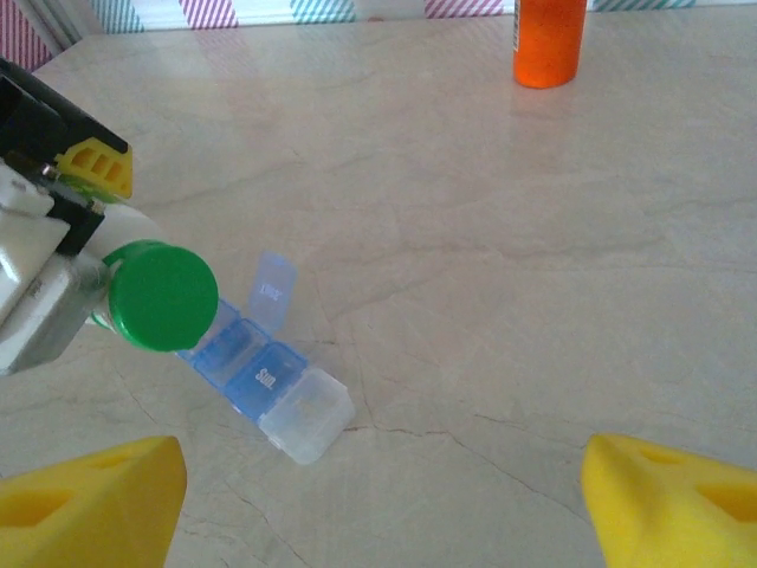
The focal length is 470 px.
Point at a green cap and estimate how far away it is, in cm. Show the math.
Location: (163, 289)
Edges: (109, 296), (218, 296)
Span in pixels = 218 − 109 = 109 px
Real span ≈ 3.9 cm
Depth = focal length × real span / span in pixels = 470 × 3.9 / 109 = 16.8 cm
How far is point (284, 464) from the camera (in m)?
0.226
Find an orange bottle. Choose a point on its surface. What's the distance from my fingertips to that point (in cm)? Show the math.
Where the fingertips would meet: pixel (380, 460), depth ≈ 9.3 cm
Orange bottle: pixel (548, 34), depth ≈ 35.5 cm
Forward = object depth − fingertip depth = 35.5 − 9.3 = 26.2 cm
Right of the fingertips ≈ 13.4 cm
Down from the fingertips ≈ -22.8 cm
Straight-line distance = √(forward² + right² + down²) = √(26.2² + 13.4² + (-22.8)²) = 37.2 cm
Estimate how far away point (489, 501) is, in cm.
19.8
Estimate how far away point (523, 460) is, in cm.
20.6
